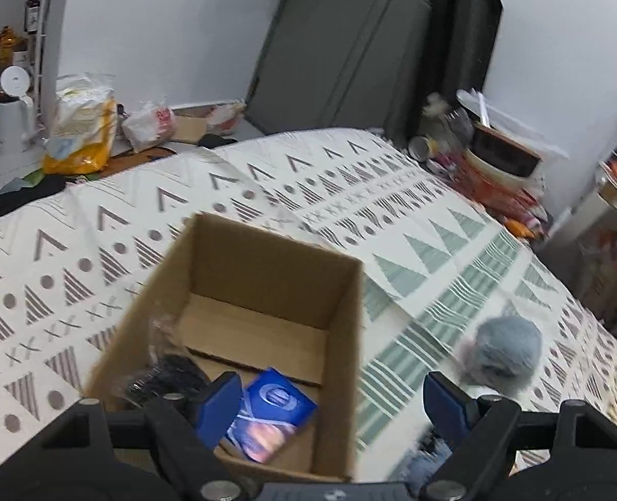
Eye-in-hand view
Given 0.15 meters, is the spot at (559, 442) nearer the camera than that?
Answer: yes
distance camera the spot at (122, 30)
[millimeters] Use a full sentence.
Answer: The spot at (122, 30) appears at a camera distance of 1040 millimeters.
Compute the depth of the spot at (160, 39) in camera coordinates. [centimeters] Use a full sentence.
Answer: The range from the camera to the spot at (160, 39) is 117.5 centimeters.
